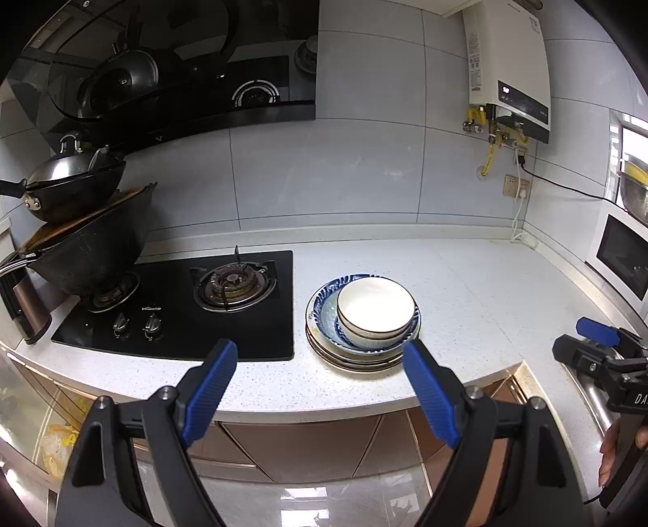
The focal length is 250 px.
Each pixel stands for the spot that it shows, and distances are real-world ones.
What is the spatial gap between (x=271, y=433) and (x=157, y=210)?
0.733m

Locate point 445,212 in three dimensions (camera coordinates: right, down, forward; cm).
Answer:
(43.9, -21.0, 78.8)

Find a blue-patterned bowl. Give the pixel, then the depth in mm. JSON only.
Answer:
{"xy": [330, 320], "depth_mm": 368}

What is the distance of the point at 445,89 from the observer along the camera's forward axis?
1.826 ft

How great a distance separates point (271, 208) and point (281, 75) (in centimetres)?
39.6

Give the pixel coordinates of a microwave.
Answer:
(624, 260)

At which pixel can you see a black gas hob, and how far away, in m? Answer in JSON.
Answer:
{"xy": [178, 308], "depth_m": 0.498}

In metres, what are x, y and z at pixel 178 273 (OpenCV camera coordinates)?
(-0.402, 0.002, 0.627)

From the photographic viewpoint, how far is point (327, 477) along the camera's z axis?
0.671 m

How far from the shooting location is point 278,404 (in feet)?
1.059

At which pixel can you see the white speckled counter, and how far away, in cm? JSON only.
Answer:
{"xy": [466, 292], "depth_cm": 54.5}

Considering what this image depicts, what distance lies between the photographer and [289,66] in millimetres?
457

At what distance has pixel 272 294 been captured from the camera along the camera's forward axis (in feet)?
1.798

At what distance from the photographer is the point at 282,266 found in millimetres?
652

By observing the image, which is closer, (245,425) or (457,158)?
(245,425)

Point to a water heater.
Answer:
[510, 61]

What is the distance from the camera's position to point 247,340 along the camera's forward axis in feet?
1.399

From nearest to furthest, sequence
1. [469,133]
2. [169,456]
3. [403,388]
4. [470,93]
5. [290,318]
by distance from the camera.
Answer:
[169,456] → [403,388] → [290,318] → [470,93] → [469,133]

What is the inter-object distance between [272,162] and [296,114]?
16.3 centimetres

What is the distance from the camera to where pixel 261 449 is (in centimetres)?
44.2

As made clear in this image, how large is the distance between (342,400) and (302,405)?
5.9 centimetres

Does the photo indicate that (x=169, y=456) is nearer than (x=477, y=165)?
Yes
